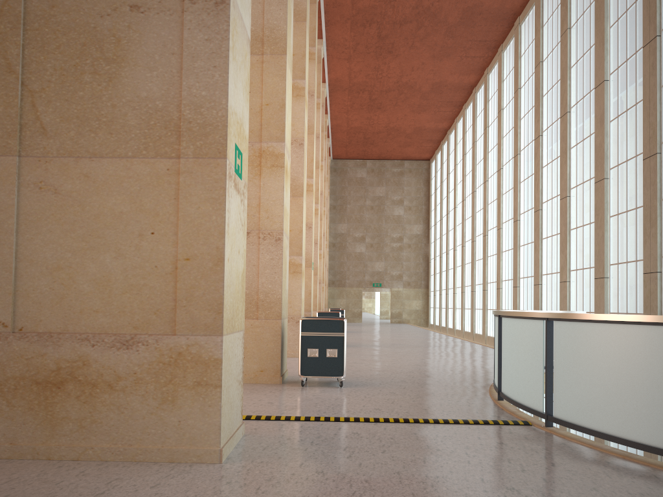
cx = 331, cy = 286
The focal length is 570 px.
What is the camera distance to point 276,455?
6.91 meters

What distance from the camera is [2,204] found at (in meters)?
6.71

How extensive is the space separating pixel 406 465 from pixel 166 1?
241 inches

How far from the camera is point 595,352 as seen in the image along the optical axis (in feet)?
25.2

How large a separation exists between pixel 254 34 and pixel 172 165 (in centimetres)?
812

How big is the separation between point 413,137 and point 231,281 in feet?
159

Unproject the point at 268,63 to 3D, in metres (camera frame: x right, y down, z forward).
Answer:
(-1.48, -5.21, 13.41)

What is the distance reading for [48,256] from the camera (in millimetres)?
6709

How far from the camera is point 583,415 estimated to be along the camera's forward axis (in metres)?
7.90

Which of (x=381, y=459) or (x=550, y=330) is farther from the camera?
(x=550, y=330)

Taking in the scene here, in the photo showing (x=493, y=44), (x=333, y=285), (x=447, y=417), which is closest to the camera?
(x=447, y=417)

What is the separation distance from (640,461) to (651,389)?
878 millimetres

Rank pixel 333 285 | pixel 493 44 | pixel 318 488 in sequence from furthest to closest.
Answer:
pixel 333 285 → pixel 493 44 → pixel 318 488

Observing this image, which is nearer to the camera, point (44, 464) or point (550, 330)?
point (44, 464)

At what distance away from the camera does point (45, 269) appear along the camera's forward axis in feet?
22.0

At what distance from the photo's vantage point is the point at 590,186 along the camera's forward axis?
852 inches

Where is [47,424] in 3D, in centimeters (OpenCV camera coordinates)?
(-328, 160, 661)

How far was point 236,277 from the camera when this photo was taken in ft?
24.3

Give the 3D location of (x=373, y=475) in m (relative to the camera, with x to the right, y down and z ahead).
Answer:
(0.46, 2.04, 6.19)

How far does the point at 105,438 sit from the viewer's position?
21.6 feet

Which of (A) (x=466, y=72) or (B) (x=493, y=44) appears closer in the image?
(B) (x=493, y=44)

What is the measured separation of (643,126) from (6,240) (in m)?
17.8

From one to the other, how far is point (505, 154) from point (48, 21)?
2960 cm
